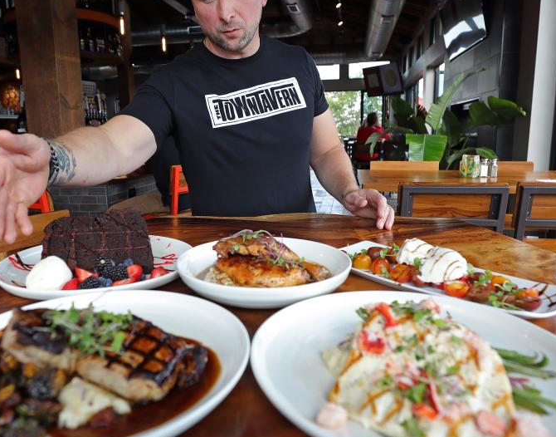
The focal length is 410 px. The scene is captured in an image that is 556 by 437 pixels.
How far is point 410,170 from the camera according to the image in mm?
4132

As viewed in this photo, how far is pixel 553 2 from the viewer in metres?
4.63

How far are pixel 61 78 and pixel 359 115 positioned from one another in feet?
48.7

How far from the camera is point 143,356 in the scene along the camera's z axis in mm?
648

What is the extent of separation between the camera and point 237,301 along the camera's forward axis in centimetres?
92

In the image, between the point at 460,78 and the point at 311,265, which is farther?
the point at 460,78

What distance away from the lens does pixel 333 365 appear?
715 mm

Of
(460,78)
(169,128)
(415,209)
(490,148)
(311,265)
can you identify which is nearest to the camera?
(311,265)

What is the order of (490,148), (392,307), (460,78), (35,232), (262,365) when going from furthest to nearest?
(490,148) > (460,78) > (35,232) > (392,307) > (262,365)

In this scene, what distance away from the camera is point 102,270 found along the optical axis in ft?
3.68

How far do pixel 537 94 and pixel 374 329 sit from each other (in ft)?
17.3

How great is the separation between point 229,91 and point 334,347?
1663 mm

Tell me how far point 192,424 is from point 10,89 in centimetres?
1496

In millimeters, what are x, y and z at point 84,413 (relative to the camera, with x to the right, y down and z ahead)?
(-274, 273, 579)

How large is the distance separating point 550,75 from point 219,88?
14.6 ft

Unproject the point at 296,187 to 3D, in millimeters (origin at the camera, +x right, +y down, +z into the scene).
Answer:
(99, -176, 2286)

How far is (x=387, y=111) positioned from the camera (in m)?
16.0

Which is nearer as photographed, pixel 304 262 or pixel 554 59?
pixel 304 262

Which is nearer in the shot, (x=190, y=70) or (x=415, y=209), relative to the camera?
(x=190, y=70)

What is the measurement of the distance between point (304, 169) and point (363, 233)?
2.71 feet

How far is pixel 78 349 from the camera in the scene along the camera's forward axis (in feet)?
2.16

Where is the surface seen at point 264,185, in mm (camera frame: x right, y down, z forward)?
(-77, -179, 2200)

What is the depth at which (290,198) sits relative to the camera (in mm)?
2277
